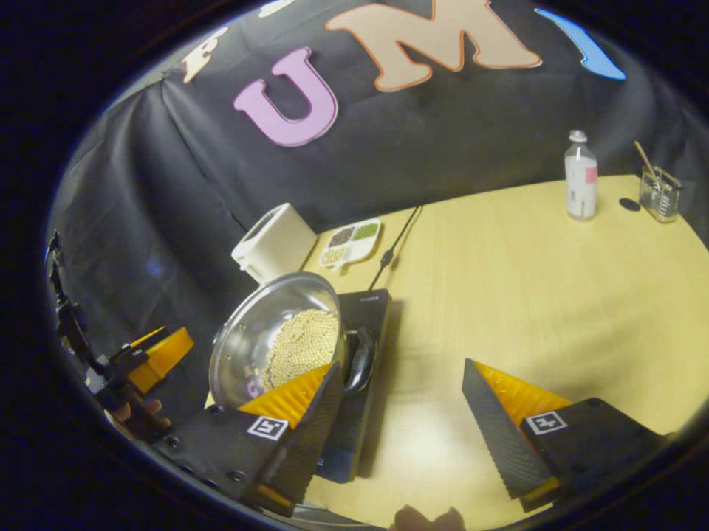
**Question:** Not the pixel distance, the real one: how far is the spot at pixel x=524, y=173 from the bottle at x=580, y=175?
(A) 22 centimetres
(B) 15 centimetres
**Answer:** (A) 22 centimetres

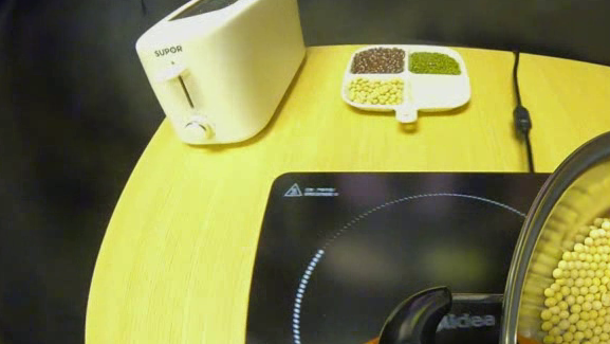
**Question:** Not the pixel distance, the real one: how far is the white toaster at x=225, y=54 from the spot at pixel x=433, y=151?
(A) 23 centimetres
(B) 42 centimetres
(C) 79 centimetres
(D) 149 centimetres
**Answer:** (A) 23 centimetres

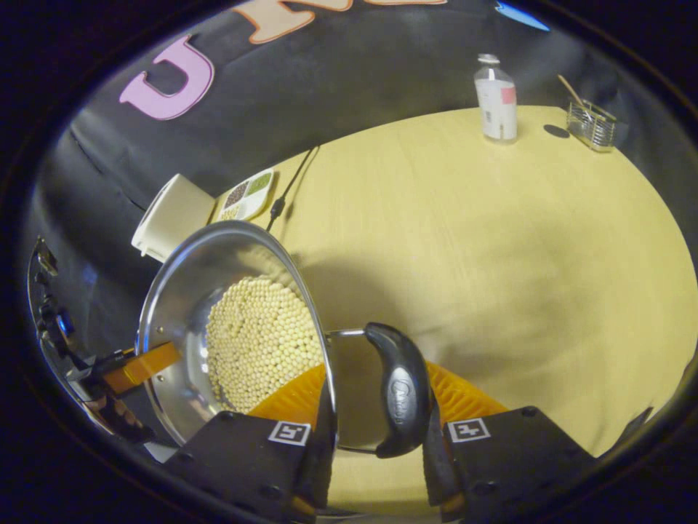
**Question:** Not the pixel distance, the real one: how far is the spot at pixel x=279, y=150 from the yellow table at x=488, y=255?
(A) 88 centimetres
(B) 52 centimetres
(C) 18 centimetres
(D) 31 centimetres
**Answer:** (B) 52 centimetres

